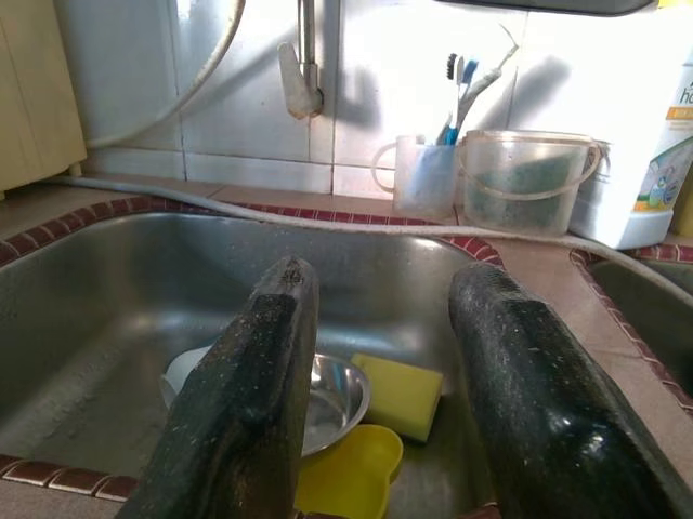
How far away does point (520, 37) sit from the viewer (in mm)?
438

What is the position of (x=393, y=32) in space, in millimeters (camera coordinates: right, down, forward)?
(50, -232, 453)

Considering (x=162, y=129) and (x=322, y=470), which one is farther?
(x=162, y=129)

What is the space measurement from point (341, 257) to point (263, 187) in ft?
0.50

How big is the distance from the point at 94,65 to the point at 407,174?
38.9cm

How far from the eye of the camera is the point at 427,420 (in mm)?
375

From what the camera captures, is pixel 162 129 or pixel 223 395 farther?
pixel 162 129

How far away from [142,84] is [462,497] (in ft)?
1.75

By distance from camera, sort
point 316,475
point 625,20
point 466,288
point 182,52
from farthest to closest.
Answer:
point 182,52 > point 625,20 > point 316,475 > point 466,288

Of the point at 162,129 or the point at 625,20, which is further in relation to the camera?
the point at 162,129

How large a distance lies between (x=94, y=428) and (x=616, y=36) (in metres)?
0.61

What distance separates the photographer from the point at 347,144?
0.51 meters

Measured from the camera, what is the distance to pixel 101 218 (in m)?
0.45

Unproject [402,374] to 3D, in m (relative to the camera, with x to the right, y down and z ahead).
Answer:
(0.055, 0.116, 0.421)

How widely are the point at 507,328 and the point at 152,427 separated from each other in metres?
0.40

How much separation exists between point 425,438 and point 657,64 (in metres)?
0.36

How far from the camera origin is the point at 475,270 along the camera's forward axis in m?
0.09

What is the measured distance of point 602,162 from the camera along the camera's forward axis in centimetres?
39.8

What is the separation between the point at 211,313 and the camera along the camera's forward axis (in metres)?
0.50

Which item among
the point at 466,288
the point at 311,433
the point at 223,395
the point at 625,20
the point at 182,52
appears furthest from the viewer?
the point at 182,52

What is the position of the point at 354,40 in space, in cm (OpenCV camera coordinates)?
(1.0, -22.8, 46.1)

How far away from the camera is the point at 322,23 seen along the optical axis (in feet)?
1.50

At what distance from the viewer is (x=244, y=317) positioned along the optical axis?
0.07 meters
